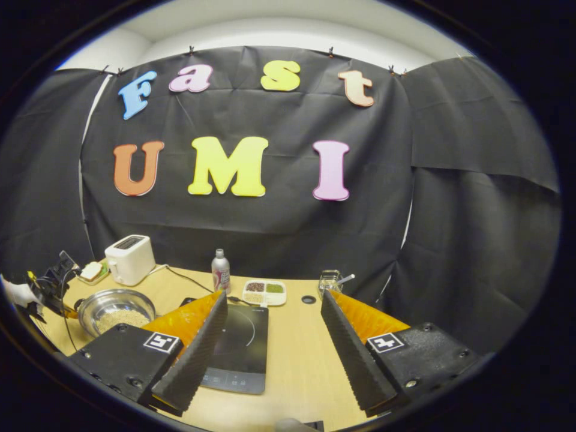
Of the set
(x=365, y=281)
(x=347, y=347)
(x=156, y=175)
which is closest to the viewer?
(x=347, y=347)

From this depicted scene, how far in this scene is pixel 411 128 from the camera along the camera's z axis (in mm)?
813

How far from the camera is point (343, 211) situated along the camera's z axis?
0.86 meters

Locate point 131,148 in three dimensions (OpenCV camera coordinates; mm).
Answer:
(-793, -408, 697)

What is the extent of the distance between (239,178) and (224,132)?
26.1 cm

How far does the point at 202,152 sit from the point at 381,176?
0.85m

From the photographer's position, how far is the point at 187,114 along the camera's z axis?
0.73 m

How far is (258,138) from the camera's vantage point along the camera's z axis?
79.5cm

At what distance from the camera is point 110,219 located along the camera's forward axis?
72.1cm

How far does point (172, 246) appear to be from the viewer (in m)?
0.79

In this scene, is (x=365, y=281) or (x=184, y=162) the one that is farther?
(x=365, y=281)

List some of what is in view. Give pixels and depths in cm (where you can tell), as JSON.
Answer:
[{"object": "cooktop", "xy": [241, 348], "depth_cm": 34.7}, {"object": "pot", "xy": [114, 306]}]

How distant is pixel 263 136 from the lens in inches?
31.64

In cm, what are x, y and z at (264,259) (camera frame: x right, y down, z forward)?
(-10.7, 22.6, 86.3)

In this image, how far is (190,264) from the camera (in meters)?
0.82

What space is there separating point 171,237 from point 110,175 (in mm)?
554

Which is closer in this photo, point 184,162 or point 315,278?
point 184,162

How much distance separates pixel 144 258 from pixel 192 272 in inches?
9.11
